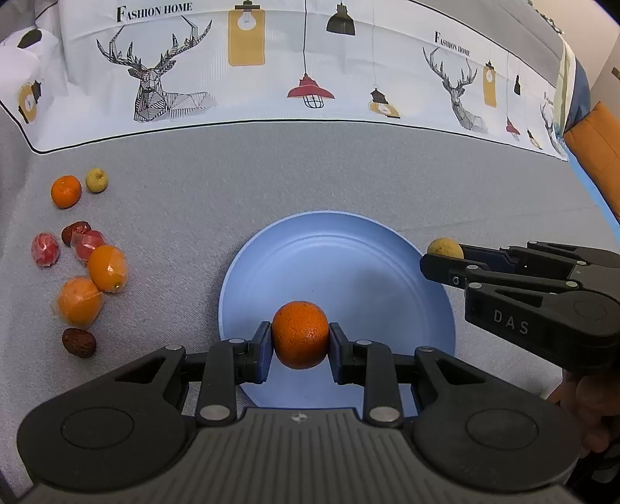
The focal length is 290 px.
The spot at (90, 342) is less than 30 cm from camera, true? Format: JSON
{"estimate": true}
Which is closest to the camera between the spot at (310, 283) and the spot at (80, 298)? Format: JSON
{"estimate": "spot at (80, 298)"}
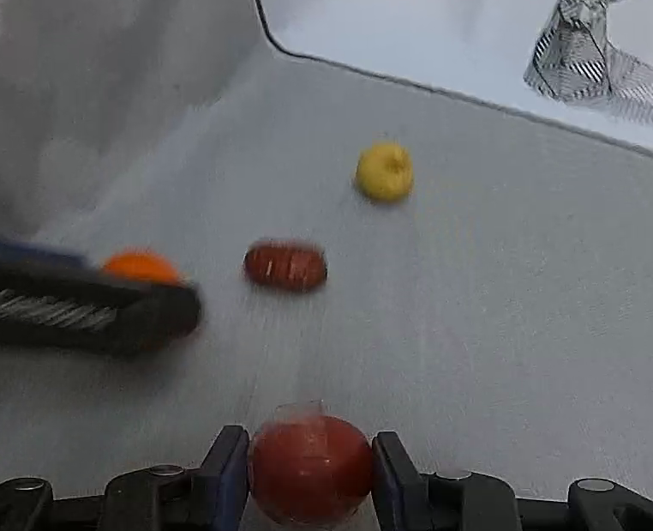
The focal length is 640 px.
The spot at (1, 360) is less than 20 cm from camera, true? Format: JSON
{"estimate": false}
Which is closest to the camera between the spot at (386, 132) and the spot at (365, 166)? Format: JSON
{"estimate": "spot at (365, 166)"}
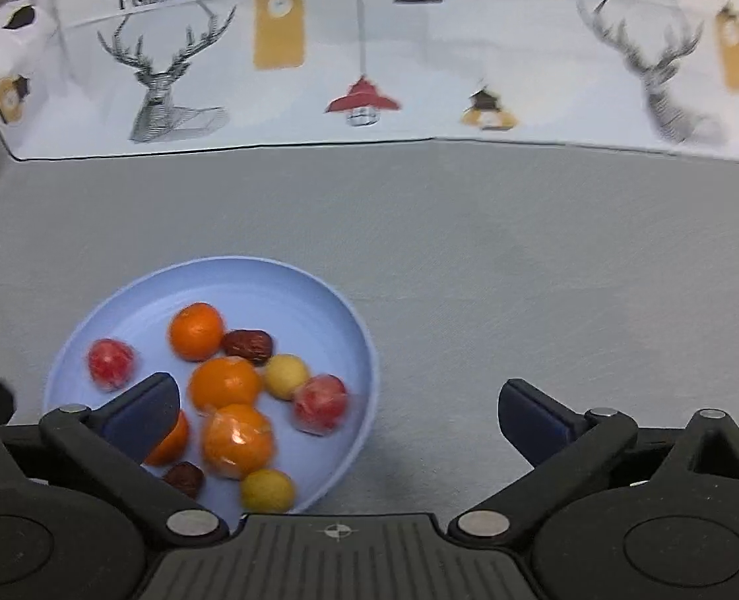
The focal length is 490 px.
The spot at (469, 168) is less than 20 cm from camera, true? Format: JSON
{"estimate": false}
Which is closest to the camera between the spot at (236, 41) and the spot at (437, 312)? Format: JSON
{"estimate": "spot at (437, 312)"}
